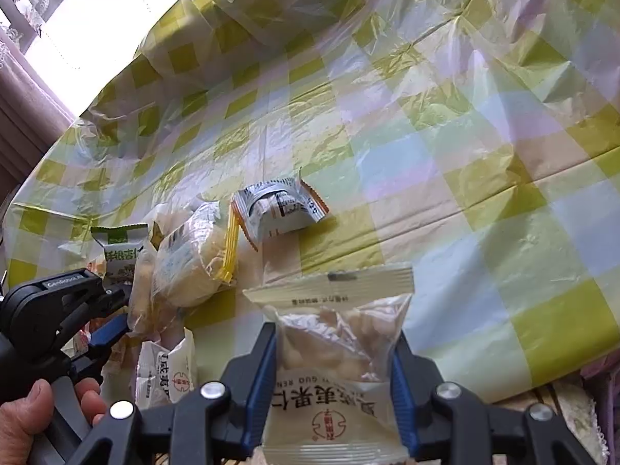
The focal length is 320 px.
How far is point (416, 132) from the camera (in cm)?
24.0
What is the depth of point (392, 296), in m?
0.110
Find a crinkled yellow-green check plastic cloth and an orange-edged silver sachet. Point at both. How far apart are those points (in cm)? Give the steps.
Crinkled yellow-green check plastic cloth: at (507, 147), depth ≈ 19.2 cm
Orange-edged silver sachet: at (276, 211), depth ≈ 21.4 cm
Offset across the image ≈ 17.0 cm
Depth offset = 21.4 - 19.2 = 2.2 cm
Distance = √(offset across the image² + depth offset²) = √(17.0² + 2.2²) = 17.1 cm
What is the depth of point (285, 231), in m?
0.226
